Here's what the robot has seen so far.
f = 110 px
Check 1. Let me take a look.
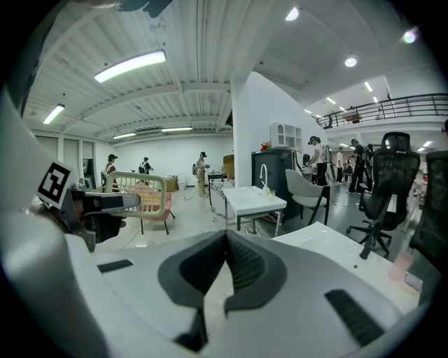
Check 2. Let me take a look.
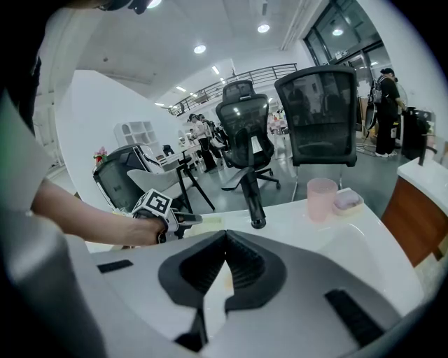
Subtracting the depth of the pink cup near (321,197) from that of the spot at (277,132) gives 158 centimetres.
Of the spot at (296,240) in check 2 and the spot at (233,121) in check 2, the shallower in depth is the spot at (296,240) in check 2.
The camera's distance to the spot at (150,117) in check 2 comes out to 249 centimetres.
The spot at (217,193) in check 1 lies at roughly 201 centimetres from the camera.
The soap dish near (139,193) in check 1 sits 18 centimetres from the camera.
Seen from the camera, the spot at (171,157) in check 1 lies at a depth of 429 centimetres.
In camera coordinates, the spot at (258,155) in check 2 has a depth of 101 centimetres.
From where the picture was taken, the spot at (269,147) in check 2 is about 105 centimetres away.
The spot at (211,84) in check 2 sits 450 centimetres from the camera.
